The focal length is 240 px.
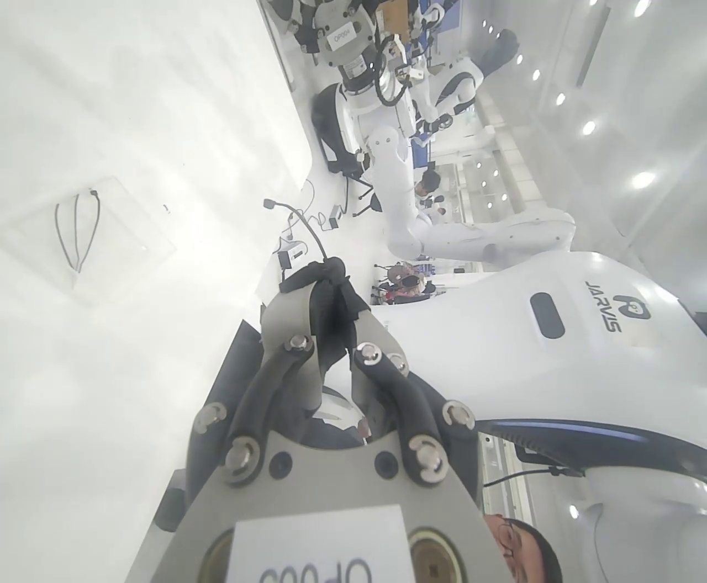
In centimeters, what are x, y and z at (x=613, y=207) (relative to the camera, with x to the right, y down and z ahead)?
(415.6, -125.0, 374.2)

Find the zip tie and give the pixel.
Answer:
(302,222)

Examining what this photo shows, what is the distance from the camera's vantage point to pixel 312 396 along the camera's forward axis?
9.4cm

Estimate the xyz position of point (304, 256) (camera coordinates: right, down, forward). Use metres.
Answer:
(-0.295, -0.276, 2.043)

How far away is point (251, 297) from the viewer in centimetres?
48.1

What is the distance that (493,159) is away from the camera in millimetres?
5036

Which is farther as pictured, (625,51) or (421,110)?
(625,51)

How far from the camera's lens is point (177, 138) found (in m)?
0.351

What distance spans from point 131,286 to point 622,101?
592.0 cm

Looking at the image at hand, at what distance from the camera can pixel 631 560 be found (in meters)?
0.246

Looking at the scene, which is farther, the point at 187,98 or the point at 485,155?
the point at 485,155

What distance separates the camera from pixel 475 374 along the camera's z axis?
343 mm

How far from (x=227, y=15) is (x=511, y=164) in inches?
237.58

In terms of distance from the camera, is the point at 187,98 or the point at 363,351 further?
the point at 187,98

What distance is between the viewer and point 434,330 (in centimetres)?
39.8

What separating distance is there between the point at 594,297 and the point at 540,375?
4.54 inches

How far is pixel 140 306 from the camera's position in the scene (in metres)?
0.301

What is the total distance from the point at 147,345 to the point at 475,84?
2571 mm

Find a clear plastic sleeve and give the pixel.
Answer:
(124, 214)
